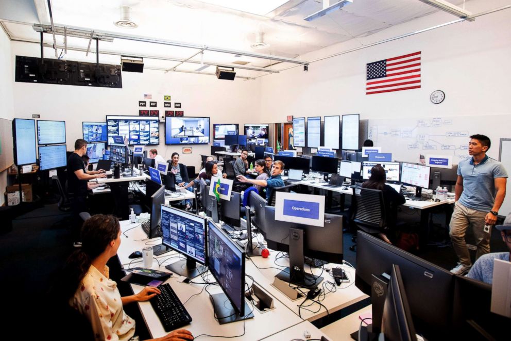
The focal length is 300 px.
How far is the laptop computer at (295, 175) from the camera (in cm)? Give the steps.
Endpoints: (288, 174), (303, 174)
True size ≈ 34.8 cm
Apparent size = 303 - 288 = 15 px
Depth = focal length × true size / apparent size = 300 × 34.8 / 15 = 696.0 cm
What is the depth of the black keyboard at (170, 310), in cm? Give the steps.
Endpoints: (158, 286), (181, 327)
True size ≈ 28.5 cm
Apparent size = √((181 - 158)² + (327 - 286)²) = 47 px
Depth = focal length × true size / apparent size = 300 × 28.5 / 47 = 181.9 cm
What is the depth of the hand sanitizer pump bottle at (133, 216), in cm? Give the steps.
Endpoints: (132, 208), (132, 223)
True size ≈ 17.8 cm
Apparent size = 223 - 208 = 15 px
Depth = focal length × true size / apparent size = 300 × 17.8 / 15 = 356.0 cm
